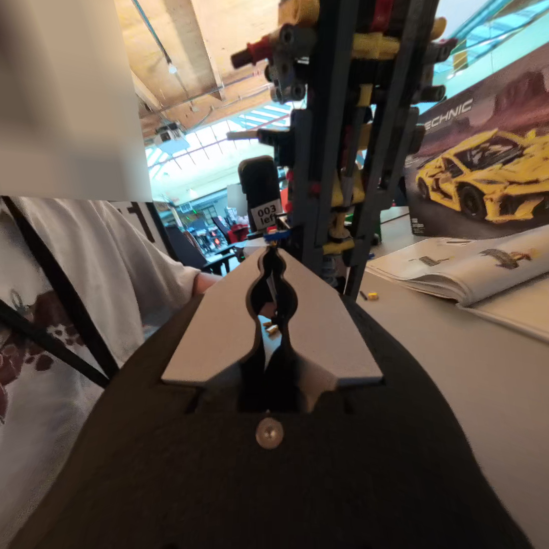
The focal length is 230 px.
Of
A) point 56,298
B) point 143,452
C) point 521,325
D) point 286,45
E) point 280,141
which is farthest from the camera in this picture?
point 56,298

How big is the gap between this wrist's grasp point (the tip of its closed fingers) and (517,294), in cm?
30.8

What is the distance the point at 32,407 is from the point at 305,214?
28.2 cm

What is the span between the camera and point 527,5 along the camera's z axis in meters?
3.133

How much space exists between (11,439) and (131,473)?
0.247 metres

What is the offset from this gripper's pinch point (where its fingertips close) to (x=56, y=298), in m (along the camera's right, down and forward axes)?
(-0.234, 0.041, 0.096)

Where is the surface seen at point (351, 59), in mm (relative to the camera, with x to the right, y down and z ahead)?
(32, -88, 94)

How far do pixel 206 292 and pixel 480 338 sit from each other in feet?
0.918

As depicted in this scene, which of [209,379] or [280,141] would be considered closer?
[209,379]

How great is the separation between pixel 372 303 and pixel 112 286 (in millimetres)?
387

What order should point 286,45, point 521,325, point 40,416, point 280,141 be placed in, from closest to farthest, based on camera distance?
point 286,45 → point 280,141 → point 40,416 → point 521,325

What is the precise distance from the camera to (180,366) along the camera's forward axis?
0.067 metres

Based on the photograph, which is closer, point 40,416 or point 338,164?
point 338,164

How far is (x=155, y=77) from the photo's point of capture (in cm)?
371.9

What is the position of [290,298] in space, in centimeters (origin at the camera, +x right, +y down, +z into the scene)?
(0.7, 1.0, 9.7)

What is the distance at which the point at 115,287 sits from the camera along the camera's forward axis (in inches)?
12.95

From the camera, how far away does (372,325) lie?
0.267 feet

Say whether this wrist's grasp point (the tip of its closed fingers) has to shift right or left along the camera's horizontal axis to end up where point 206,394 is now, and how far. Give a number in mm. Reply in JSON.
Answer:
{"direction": "left", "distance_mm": 17}

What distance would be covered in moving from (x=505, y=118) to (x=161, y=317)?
0.637 m

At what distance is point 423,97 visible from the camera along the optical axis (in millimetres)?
112

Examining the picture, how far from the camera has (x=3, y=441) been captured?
0.178 metres

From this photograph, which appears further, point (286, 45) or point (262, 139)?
point (262, 139)

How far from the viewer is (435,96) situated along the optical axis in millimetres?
112

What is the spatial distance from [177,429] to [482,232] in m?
0.565

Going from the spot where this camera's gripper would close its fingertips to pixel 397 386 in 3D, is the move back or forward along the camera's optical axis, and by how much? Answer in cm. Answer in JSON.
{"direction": "back", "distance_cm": 9.0}

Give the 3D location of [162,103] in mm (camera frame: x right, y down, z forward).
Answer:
(-2115, -3215, 4341)

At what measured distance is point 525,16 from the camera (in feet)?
10.375
